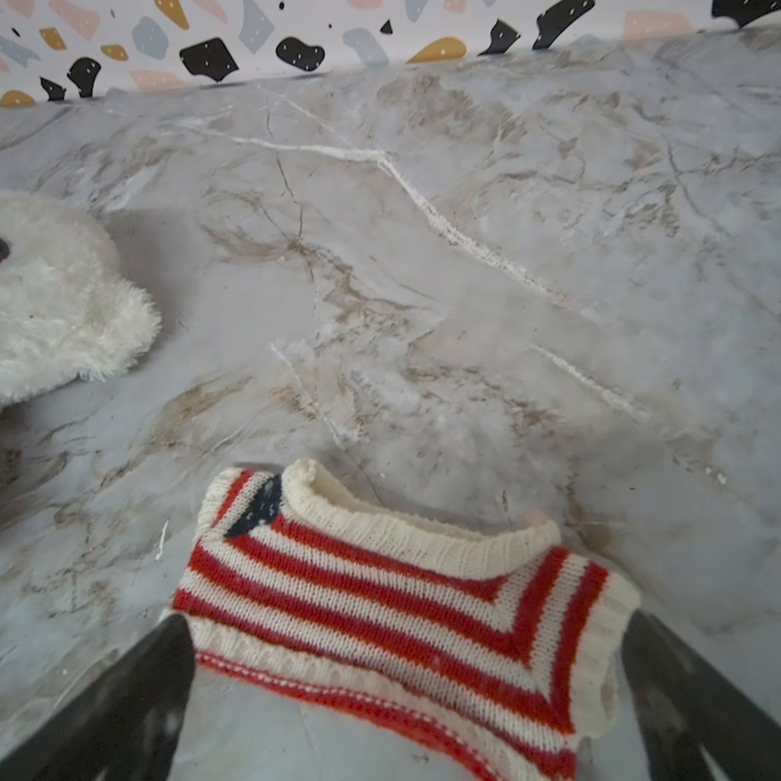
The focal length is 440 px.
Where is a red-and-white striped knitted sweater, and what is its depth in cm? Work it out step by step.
Location: (421, 625)
Opposite edges: (193, 552), (614, 679)
Apparent size = √((614 - 193)² + (679 - 552)²) = 440 px
Physical size ≈ 18.4 cm
Distance from the camera = focal length × physical size / apparent size = 440 × 18.4 / 440 = 18.4 cm
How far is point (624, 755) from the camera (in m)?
0.168
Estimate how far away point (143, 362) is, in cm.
28.7
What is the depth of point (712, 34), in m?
0.362
